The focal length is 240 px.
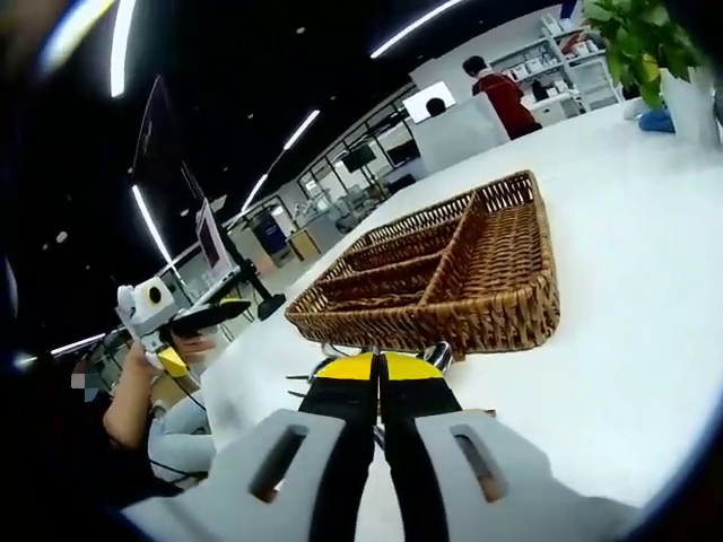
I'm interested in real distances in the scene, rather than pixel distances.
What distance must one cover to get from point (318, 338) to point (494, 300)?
0.252m

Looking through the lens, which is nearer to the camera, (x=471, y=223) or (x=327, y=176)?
(x=471, y=223)

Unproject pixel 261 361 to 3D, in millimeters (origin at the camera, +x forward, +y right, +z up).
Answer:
(357, -199, -193)

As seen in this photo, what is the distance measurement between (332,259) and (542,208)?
1.968 feet

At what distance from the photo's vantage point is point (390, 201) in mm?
1026

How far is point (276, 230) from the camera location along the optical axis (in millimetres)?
5265

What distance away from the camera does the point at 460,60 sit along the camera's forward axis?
3.264 metres

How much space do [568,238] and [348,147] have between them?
18.040 ft

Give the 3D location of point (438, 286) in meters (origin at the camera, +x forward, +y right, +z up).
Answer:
(0.198, 0.055, -0.029)

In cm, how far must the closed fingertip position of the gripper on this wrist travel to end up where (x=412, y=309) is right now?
5.0

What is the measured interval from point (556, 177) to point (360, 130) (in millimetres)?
5386

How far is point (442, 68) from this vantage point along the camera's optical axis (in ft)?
11.670

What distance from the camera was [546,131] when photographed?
26.04 inches

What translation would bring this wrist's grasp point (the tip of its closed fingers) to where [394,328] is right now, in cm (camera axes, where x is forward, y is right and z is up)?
(6.9, 0.6, -0.9)

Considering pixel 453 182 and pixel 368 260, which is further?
pixel 453 182

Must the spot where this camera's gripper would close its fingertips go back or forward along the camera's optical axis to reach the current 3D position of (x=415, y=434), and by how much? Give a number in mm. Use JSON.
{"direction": "back", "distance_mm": 78}

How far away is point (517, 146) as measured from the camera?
26.87 inches

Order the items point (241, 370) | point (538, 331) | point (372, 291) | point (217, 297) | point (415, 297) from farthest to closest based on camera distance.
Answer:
point (217, 297) > point (241, 370) > point (372, 291) > point (415, 297) > point (538, 331)

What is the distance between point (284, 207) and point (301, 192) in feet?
1.844

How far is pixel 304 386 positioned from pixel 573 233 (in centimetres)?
34.9

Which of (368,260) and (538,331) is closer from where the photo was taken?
(538,331)

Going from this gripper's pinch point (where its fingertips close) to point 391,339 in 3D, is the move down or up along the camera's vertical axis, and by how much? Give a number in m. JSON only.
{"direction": "down", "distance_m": 0.025}

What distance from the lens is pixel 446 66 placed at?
3.485 meters

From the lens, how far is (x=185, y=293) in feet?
14.226

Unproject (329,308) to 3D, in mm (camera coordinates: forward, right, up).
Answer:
(392, -76, -95)

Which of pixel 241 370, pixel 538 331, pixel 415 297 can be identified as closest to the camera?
pixel 538 331

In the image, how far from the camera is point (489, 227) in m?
0.305
